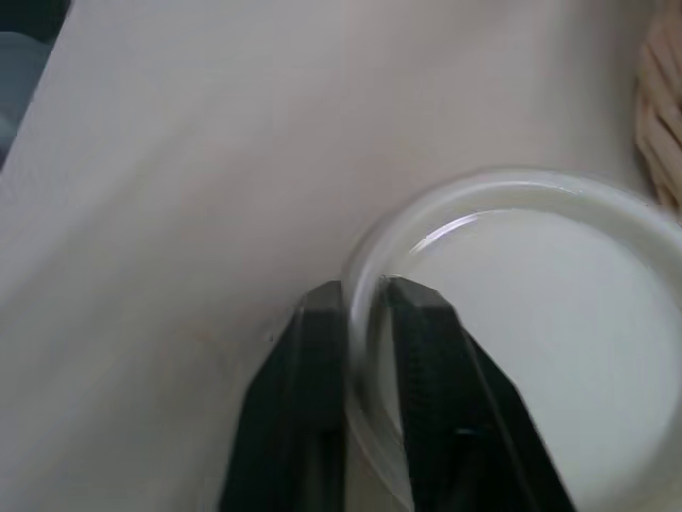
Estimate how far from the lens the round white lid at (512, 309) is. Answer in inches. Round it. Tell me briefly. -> The round white lid at (512, 309) has a depth from the camera of 4 inches.
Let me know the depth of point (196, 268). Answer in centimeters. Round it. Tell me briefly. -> From the viewpoint of this photo, point (196, 268) is 12 centimeters away.
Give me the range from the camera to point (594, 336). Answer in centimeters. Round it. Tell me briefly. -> Seen from the camera, point (594, 336) lies at a depth of 10 centimeters.
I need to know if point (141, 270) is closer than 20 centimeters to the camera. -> yep
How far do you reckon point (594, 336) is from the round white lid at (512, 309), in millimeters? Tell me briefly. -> From point (594, 336) to the round white lid at (512, 309) it is 21 millimeters.
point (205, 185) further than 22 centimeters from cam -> nope
